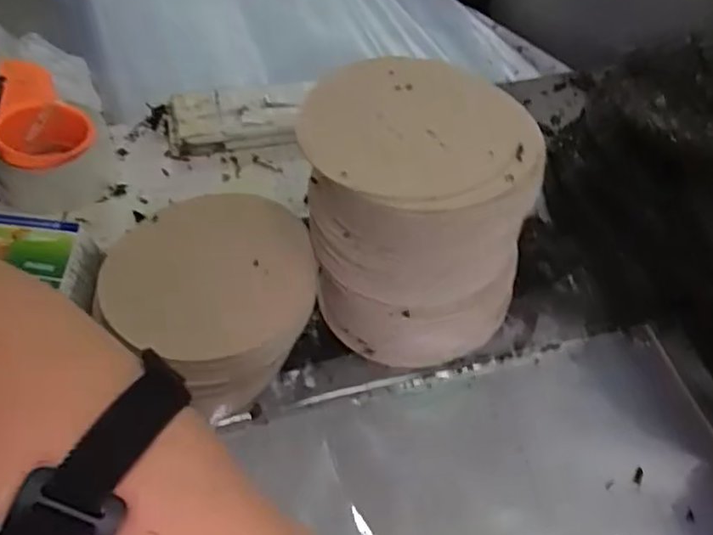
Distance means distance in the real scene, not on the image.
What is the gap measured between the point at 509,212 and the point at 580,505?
22.3 cm

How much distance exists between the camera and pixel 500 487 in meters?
0.48

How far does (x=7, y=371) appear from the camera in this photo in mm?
242

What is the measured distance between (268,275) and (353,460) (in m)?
0.16

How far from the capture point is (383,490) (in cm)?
49.6

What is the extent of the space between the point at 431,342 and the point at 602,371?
0.15m

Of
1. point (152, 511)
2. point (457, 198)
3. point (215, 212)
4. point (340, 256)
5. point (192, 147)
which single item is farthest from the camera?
point (192, 147)

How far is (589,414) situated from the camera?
502mm

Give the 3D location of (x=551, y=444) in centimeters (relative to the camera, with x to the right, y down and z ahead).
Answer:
(14.9, 13.5, 49.0)

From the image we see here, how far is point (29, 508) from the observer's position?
0.25 m

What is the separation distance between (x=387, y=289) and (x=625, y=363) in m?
0.22

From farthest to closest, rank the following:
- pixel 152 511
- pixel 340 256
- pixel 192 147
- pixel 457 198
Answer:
1. pixel 192 147
2. pixel 340 256
3. pixel 457 198
4. pixel 152 511

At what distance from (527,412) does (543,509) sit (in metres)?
0.07

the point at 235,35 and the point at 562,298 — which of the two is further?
the point at 235,35

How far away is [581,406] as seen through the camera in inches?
19.96

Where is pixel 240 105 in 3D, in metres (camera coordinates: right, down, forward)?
(-0.113, -0.160, 0.678)

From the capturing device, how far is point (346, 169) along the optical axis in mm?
446

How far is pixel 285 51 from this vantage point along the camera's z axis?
1060 mm

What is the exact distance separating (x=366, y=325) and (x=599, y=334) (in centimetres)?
20.5

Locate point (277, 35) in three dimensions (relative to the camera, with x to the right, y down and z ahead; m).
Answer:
(-0.118, -0.358, 1.048)

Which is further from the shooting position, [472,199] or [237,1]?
[237,1]

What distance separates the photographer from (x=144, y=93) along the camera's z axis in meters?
1.20

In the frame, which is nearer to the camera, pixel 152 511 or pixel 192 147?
pixel 152 511
